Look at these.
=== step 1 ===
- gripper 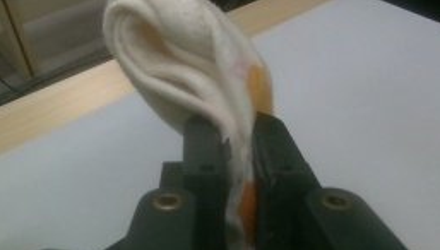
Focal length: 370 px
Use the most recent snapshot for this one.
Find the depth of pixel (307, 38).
I'd estimate 50.9 cm.
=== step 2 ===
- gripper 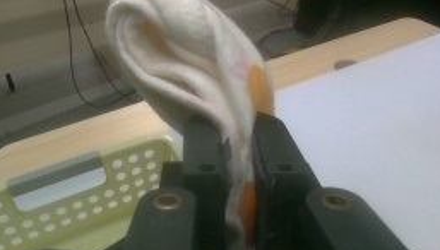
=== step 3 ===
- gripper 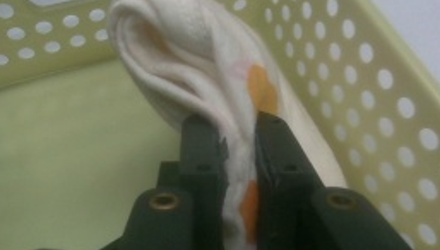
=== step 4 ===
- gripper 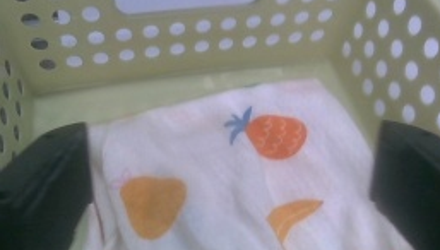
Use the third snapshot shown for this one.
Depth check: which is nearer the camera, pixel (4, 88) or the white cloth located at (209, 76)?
I'd say the white cloth located at (209, 76).
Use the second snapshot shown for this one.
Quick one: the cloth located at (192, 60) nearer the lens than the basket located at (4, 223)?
yes
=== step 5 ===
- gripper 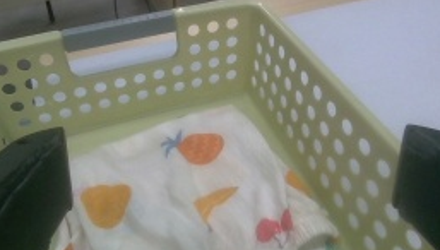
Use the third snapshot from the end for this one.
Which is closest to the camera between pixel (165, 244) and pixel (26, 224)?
pixel (165, 244)
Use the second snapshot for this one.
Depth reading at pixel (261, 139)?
Looks like 9.2 cm.
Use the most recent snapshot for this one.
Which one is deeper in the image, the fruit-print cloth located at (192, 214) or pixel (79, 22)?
I think pixel (79, 22).
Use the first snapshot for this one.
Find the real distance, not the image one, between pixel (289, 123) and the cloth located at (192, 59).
Roughly 29.1 cm in a straight line.
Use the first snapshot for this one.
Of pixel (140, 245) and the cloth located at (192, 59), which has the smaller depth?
Pixel (140, 245), it seems.
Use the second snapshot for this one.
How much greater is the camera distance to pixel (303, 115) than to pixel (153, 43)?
Pixel (303, 115) sits 38.1 cm further back.
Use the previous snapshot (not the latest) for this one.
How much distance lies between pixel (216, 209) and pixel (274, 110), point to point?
Estimated: 6.6 cm.
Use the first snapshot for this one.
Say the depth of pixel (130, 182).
I'd estimate 32.6 cm.
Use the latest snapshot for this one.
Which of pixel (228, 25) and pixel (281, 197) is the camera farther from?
Pixel (228, 25), I'd say.
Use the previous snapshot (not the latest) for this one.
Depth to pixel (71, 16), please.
Looks like 18.3 cm.
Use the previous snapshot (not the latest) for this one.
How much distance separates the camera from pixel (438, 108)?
Maybe 17.4 cm.
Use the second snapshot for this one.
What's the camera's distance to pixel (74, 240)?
The depth is 34.5 cm.
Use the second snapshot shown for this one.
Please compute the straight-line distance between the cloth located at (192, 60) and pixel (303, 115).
That's roughly 40.1 cm.
